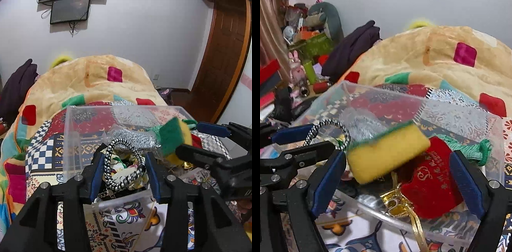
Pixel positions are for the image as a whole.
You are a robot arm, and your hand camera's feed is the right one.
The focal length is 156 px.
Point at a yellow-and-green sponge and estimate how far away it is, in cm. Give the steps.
Position in the image: (387, 151)
Opposite edges: (349, 166), (422, 132)
Apparent size = sqrt((422 - 349)^2 + (166 - 132)^2) = 81 px
Actual size ≈ 7.0 cm
Depth = focal length * actual size / apparent size = 156 * 7.0 / 81 = 13.5 cm
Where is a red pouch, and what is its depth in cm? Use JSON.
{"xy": [434, 183], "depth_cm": 11.8}
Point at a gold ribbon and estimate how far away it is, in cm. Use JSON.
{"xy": [401, 205], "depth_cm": 10.9}
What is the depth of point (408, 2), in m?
1.139
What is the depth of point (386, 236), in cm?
14.1
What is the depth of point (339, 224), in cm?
15.1
